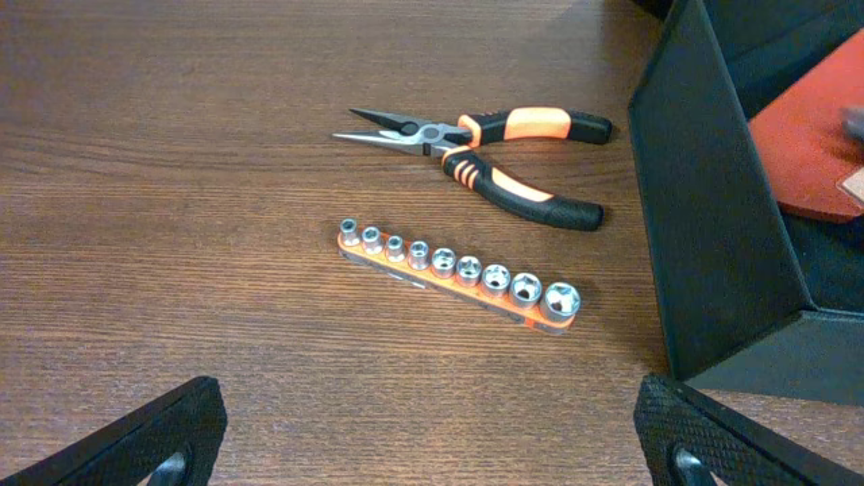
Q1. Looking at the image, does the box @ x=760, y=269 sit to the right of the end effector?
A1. Yes

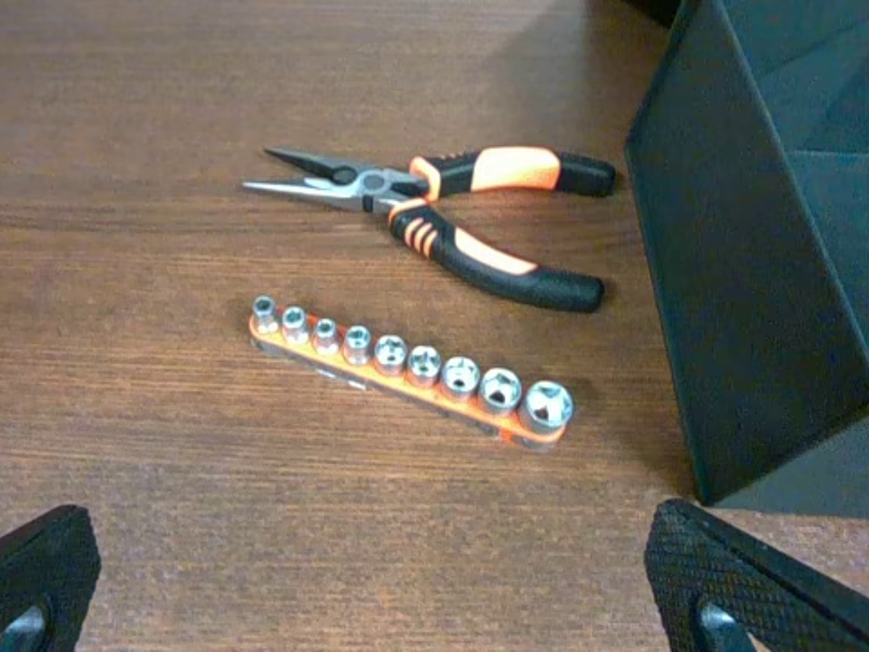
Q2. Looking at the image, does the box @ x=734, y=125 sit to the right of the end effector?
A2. Yes

